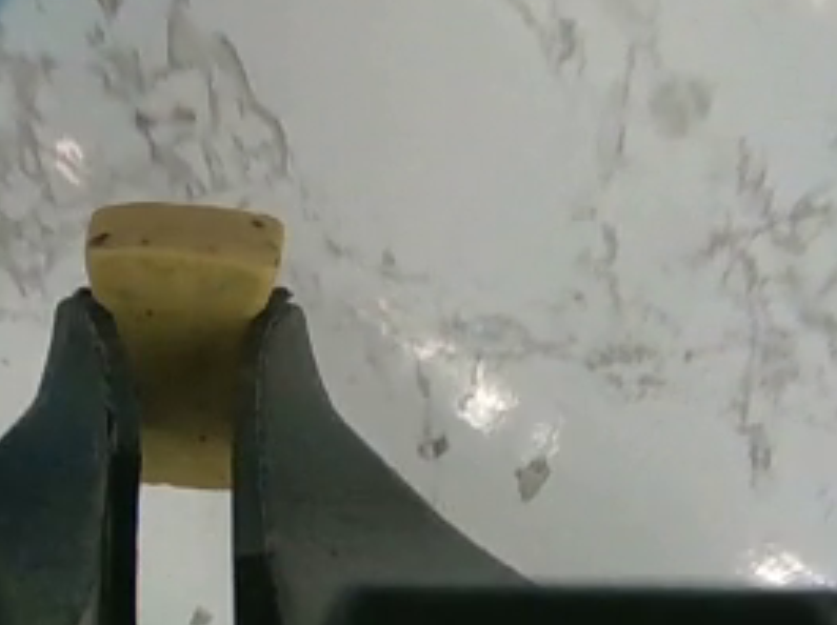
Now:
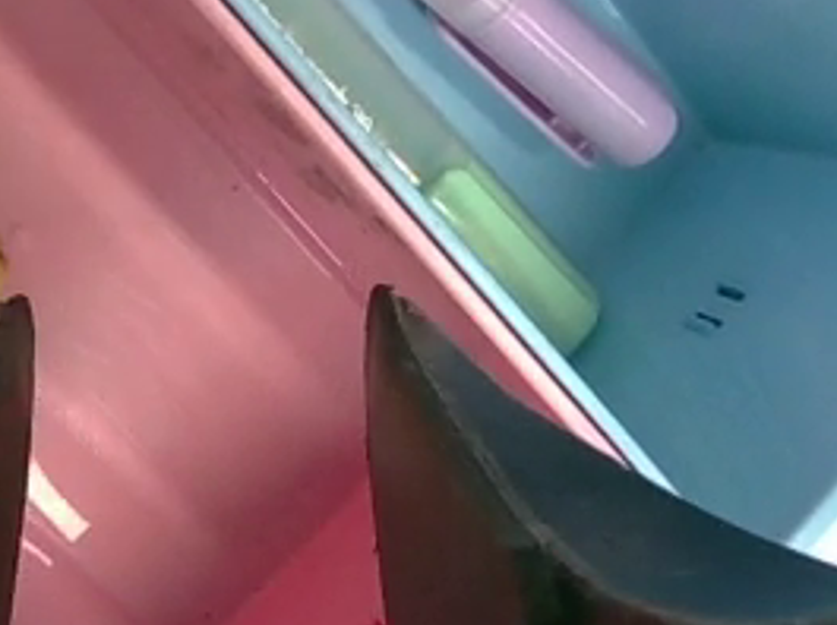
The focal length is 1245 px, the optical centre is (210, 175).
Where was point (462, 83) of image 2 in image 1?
out of view
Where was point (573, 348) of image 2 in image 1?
out of view
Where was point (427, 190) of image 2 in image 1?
out of view
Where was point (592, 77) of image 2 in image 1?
out of view
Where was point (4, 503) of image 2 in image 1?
on the gripper
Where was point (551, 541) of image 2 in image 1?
on the gripper
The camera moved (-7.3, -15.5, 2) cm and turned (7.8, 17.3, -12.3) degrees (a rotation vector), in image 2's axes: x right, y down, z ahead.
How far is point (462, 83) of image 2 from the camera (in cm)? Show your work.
In image 1: out of view, so can't triangulate
Estimated depth ≈ 21.6 cm
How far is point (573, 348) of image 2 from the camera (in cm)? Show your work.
In image 1: out of view, so can't triangulate
Estimated depth ≈ 21.5 cm
